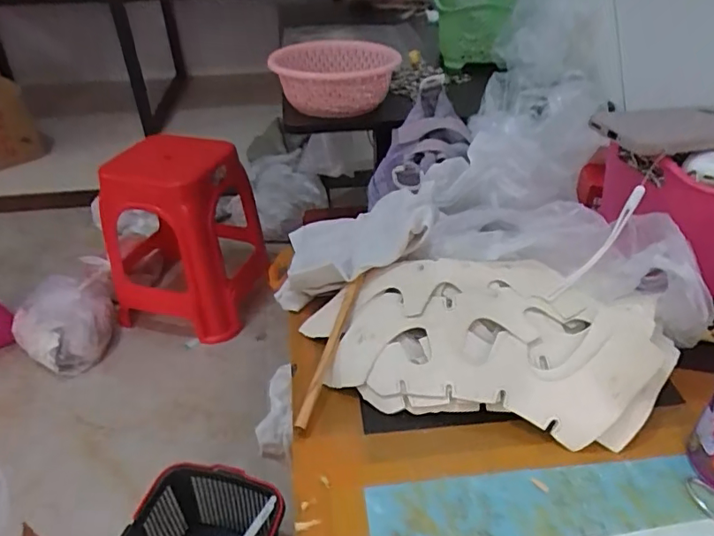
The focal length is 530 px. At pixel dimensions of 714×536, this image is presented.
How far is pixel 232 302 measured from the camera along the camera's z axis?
1556mm

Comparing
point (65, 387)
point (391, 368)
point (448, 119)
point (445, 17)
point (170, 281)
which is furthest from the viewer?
point (170, 281)

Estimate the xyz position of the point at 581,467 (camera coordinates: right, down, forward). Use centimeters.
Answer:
(15.2, 13.6, 36.2)

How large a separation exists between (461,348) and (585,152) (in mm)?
506

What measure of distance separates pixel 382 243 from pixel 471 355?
14.6 cm

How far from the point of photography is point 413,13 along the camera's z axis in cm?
158.3

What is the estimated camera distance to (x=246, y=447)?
45.28 inches

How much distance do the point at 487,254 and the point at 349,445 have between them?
0.209 meters

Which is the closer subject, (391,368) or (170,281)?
(391,368)

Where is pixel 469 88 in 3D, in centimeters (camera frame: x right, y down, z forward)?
(21.7, -34.5, 102.5)

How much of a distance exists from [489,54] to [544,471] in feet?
3.302

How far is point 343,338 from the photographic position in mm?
441

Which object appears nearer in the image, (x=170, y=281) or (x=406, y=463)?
(x=406, y=463)

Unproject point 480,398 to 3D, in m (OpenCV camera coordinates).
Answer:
(0.091, 0.096, 0.391)

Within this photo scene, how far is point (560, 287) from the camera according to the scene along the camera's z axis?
43.6cm

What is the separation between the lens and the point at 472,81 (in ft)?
3.418

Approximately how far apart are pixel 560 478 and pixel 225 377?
1178 mm

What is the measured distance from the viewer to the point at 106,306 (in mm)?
1587

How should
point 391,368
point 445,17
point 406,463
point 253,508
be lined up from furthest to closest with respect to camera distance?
point 445,17, point 253,508, point 391,368, point 406,463

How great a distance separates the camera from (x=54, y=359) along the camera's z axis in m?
1.394

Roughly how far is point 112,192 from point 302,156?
0.763m

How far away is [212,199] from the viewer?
1350 mm
